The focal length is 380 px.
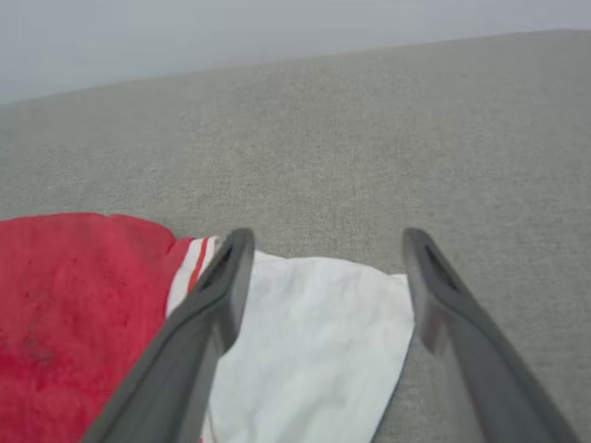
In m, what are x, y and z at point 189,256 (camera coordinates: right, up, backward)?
(-0.059, -0.019, -0.215)

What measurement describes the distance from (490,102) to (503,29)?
0.338m

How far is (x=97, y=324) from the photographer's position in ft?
0.586

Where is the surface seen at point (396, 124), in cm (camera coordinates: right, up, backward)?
(7.8, 7.5, -28.7)

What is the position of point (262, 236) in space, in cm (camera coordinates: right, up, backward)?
(-2.0, -0.9, -23.6)

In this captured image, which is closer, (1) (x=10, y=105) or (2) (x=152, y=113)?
(2) (x=152, y=113)

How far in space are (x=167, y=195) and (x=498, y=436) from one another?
25.9 centimetres

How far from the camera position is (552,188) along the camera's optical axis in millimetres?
222

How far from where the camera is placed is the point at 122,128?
14.13 inches

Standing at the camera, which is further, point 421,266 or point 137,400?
point 421,266

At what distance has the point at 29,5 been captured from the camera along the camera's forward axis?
22.37 inches

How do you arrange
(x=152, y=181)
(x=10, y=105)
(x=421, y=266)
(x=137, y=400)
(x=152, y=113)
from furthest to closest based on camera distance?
(x=10, y=105) → (x=152, y=113) → (x=152, y=181) → (x=421, y=266) → (x=137, y=400)

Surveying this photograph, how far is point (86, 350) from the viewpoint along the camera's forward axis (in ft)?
0.567

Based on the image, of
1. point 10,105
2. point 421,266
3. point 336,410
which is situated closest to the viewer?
point 421,266

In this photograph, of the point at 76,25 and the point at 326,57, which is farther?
the point at 76,25

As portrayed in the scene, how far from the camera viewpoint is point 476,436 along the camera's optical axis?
0.062 m

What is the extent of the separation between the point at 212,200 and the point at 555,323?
0.214 meters

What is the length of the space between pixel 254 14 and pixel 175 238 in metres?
0.435

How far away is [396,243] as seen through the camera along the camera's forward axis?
8.44 inches

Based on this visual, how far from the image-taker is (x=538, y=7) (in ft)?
1.642

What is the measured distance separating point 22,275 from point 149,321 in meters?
0.068

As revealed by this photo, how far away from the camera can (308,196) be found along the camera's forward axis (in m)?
0.251

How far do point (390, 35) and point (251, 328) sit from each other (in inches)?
20.44
